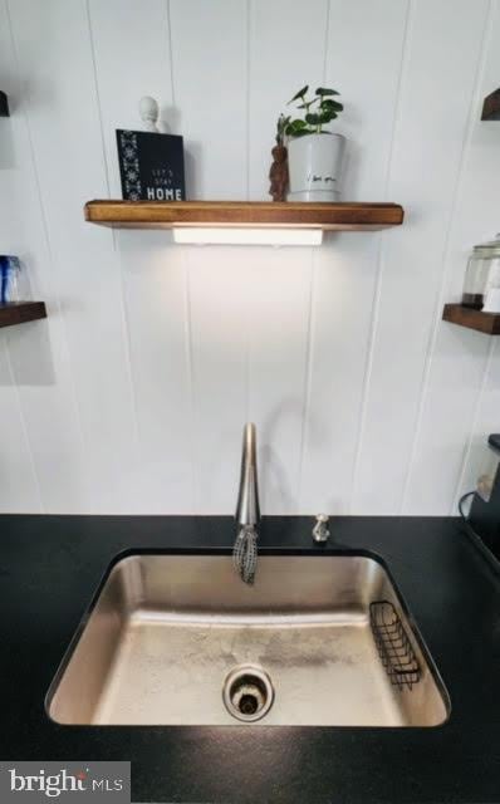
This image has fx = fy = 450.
Does the chrome faucet fit in 0.02 m of space side to side? Yes or no?
No
What's the white ceramic planter's width? [meters]
About 0.114 m
Quick question, how long is the small wooden figurine? [meters]
About 0.155 m
Quick question, how long is the stainless steel sink? [meters]
About 0.774 m
